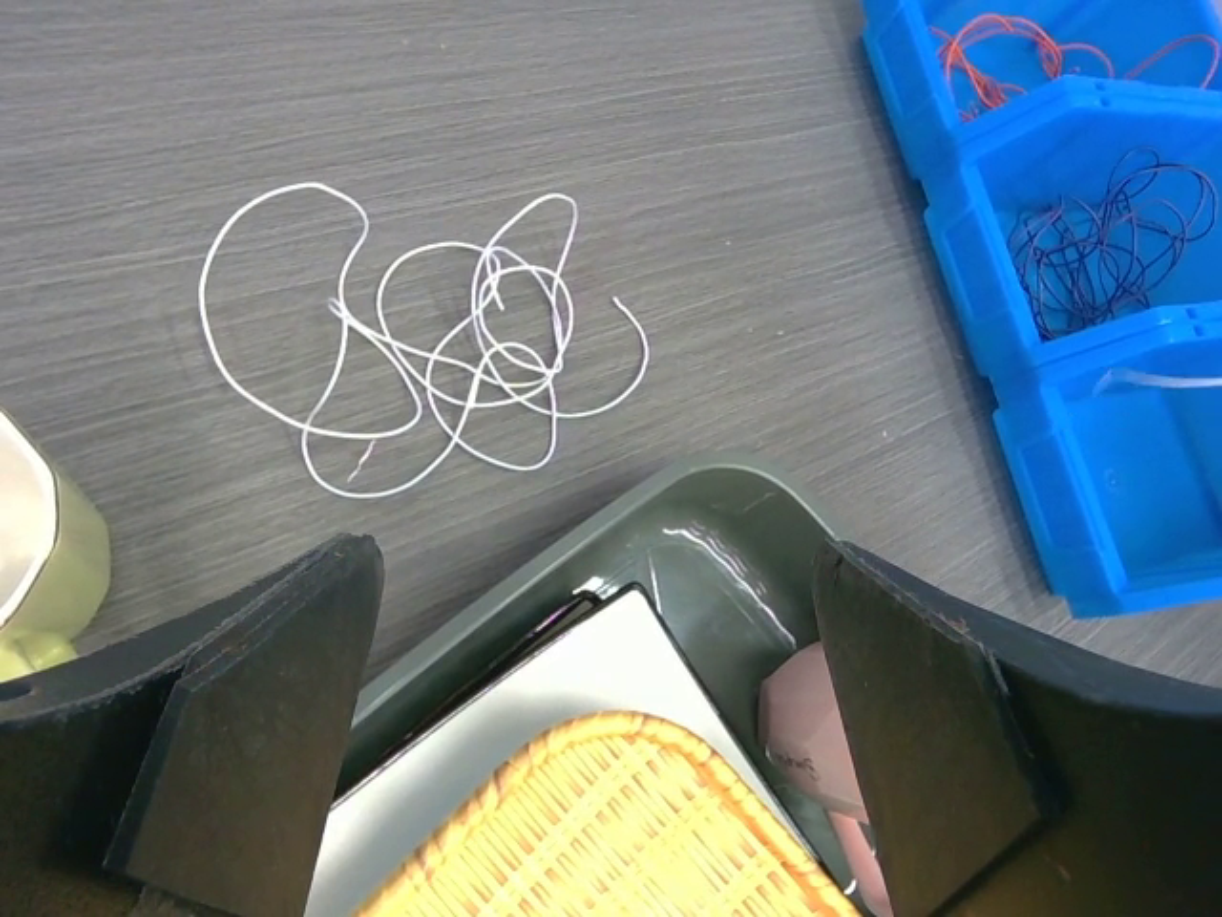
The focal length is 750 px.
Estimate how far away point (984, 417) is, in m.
0.50
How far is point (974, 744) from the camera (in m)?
0.09
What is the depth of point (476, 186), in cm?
40.6
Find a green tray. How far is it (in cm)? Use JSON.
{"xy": [718, 535], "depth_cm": 38.9}
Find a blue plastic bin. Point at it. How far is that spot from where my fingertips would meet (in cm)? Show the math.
Where the fingertips would meet: at (595, 554), depth ≈ 14.9 cm
Blue plastic bin: at (1114, 467), depth ≈ 53.4 cm
Forward = object depth - fingertip depth = 53.4 - 14.9 = 38.5 cm
Right of the fingertips ≈ 36.4 cm
Down from the fingertips ≈ -1.5 cm
Distance = sqrt(forward^2 + right^2 + down^2) = sqrt(38.5^2 + 36.4^2 + (-1.5)^2) = 53.0 cm
